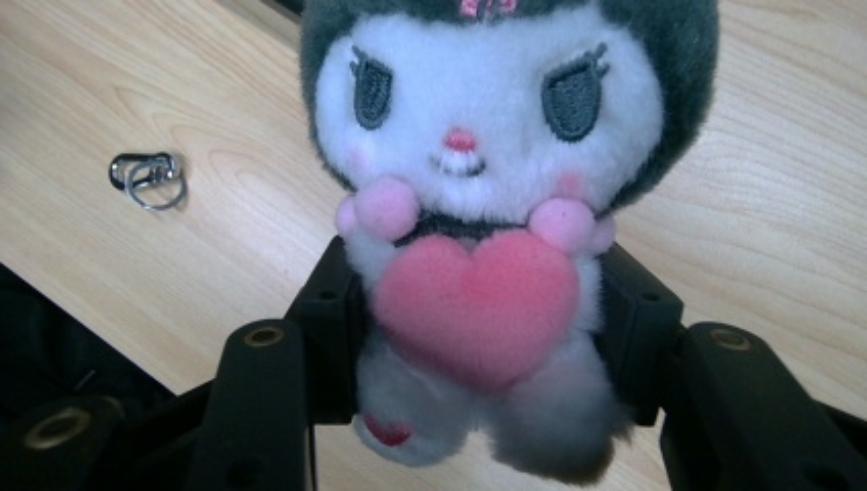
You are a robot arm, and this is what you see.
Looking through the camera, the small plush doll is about 6.7 cm away.
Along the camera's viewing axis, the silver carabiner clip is 26.5 cm out.
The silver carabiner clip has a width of 4.4 cm.
